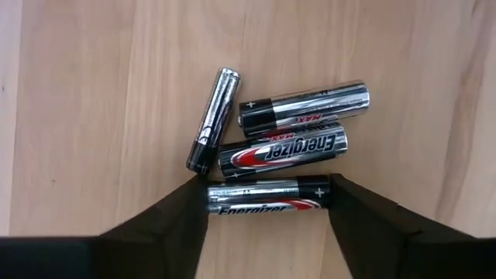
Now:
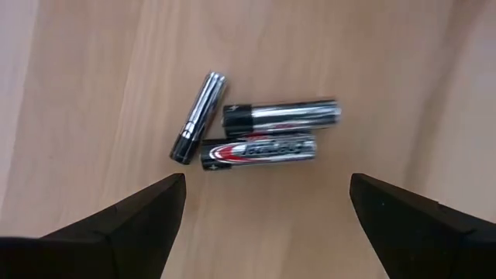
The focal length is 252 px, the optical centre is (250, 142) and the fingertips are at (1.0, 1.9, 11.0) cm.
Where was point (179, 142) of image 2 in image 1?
[195, 151]
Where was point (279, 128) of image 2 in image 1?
[303, 121]
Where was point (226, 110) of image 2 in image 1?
[244, 108]
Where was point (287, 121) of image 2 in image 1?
[312, 112]
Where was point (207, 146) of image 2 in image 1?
[226, 151]
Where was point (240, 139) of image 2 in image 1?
[262, 139]
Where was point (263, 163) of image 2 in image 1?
[290, 164]
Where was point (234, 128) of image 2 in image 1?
[253, 127]
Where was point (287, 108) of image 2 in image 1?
[310, 98]
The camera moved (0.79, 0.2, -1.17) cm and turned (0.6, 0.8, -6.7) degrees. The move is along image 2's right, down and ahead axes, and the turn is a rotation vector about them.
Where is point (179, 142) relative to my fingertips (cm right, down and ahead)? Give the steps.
Match in image 1: (195, 151)
Lens distortion: small
With the camera's turn undone = (195, 151) rotated by (-0.6, -0.8, 6.7) degrees = (190, 147)
Disparity in x = 190 - 179 = 11 px
Pixels from centre = 190 - 250 = -60 px
Depth = (focal length * move right - pixels from centre * move ahead) / disparity = (252 * 0.79 - (-60) * (-1.17)) / 11 = (199.08 - 70.2) / 11 = 128.88 / 11 = 11.7 cm
Right of the camera = (x - centre x) * depth / focal length = (179 - 250) * 11.7 / 252 = -3.3 cm
Down from the camera = (y - centre y) * depth / focal length = (142 - 142) * 11.7 / 252 = 0.0 cm
From the fingertips = (right, down, depth) - fingertips = (-3.3, 0.0, 11.7) - (1.0, 1.9, 11.0) = (-4.3, -1.9, 0.7) cm
Between the fingers? maybe
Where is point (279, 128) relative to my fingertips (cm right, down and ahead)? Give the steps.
Match in image 1: (303, 121)
Lens distortion: small
With the camera's turn undone = (303, 121) rotated by (-0.6, -0.8, 6.7) degrees = (301, 130)
Disparity in x = 301 - 279 = 22 px
Pixels from centre = 301 - 250 = 51 px
Depth = (focal length * move right - pixels from centre * move ahead) / disparity = (252 * 0.79 - 51 * (-1.17)) / 22 = (199.08 - (-59.67)) / 22 = 258.75 / 22 = 11.8 cm
Right of the camera = (x - centre x) * depth / focal length = (279 - 250) * 11.8 / 252 = 1.4 cm
Down from the camera = (y - centre y) * depth / focal length = (128 - 142) * 11.8 / 252 = -0.7 cm
From the fingertips = (right, down, depth) - fingertips = (1.4, -0.7, 11.8) - (1.0, 1.9, 11.0) = (0.4, -2.6, 0.8) cm
Between the fingers? no
